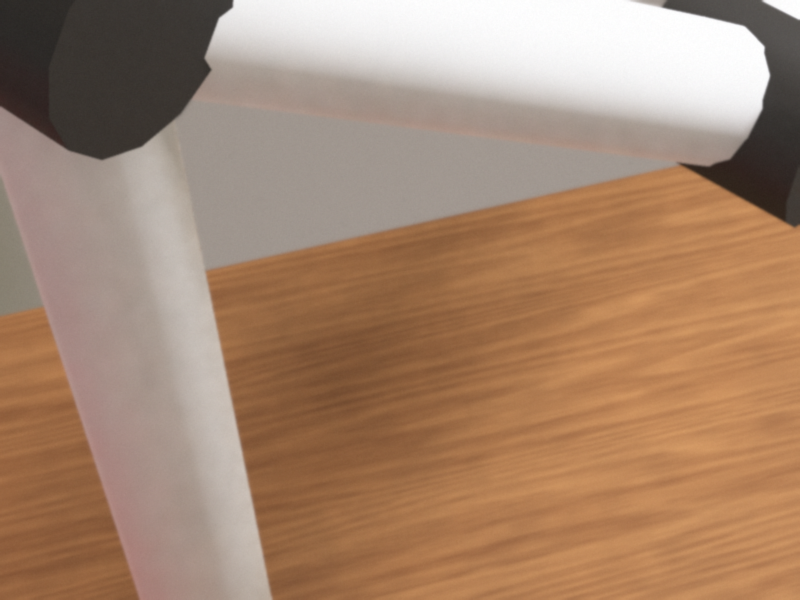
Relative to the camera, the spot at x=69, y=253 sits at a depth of 19 inches.
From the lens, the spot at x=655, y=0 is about 86 inches away.
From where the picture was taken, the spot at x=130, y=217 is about 19 inches away.
